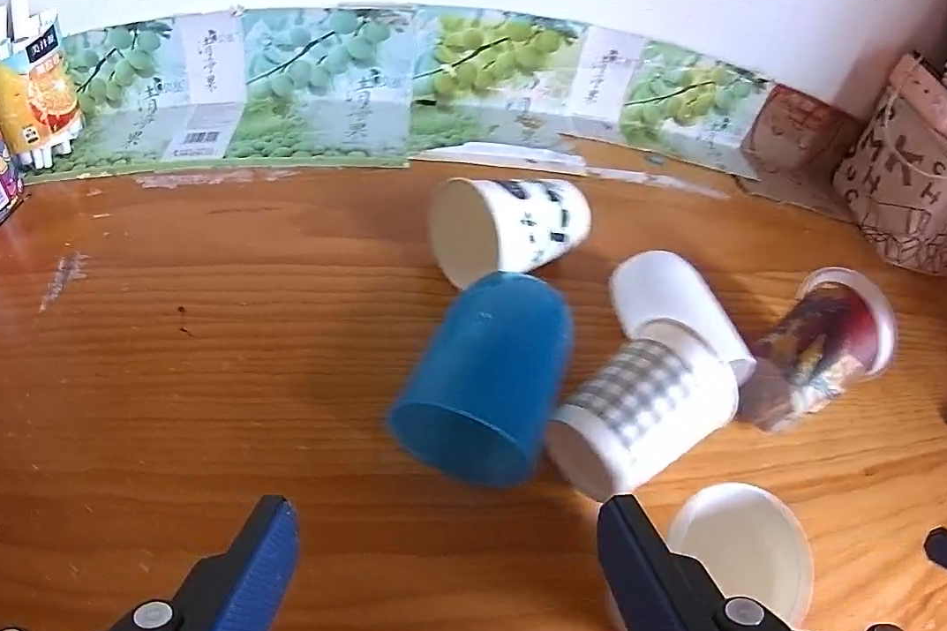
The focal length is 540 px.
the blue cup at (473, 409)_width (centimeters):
6.6
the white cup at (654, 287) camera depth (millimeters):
301
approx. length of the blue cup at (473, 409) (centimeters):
11.2
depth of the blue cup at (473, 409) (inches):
9.1
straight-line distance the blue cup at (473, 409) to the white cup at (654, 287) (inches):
5.8
